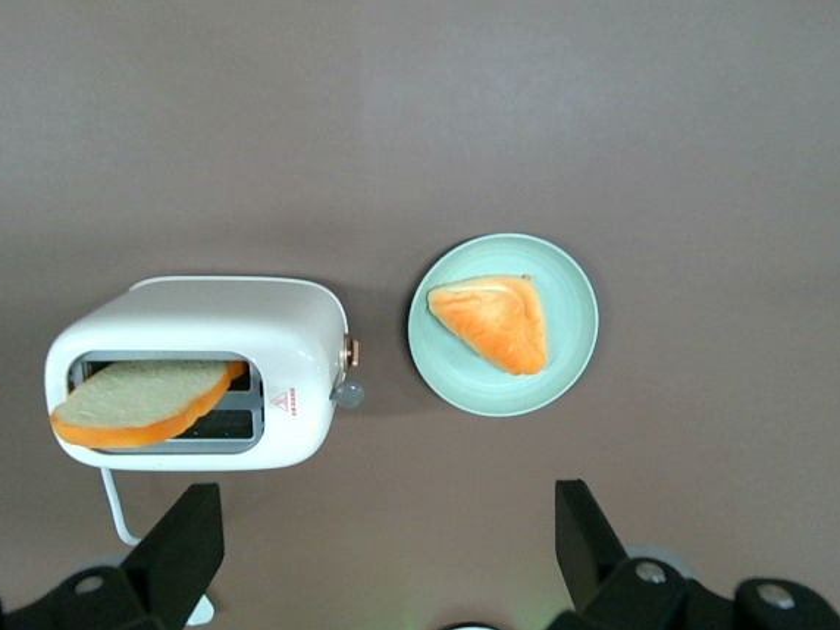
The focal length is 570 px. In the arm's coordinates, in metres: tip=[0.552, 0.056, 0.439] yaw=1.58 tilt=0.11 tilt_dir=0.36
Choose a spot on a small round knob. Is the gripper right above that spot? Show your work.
Small round knob: at (351, 353)
Where the gripper would land: (405, 236)
Gap right in the picture ≈ -0.057 m
Gap up in the picture ≈ -0.110 m
Picture right, in the arm's axes = (cos(yaw), sin(yaw)) = (cos(1.58), sin(1.58)) = (-0.009, 1.000)
Picture up, in the arm's axes = (-sin(yaw), cos(yaw)) = (-1.000, -0.009)
Move = gap right * picture right + gap up * picture up = -0.057 * (-0.009, 1.000) + (-0.110) * (-1.000, -0.009) = (0.111, -0.056) m
Target = tip + move = (0.552, 0.056) + (0.111, -0.056) = (0.663, 0.000) m
Length of the move = sqrt(0.111^2 + (-0.056)^2) = 0.124 m
Lined up (within 0.02 m)? 0.124 >= 0.02, so no
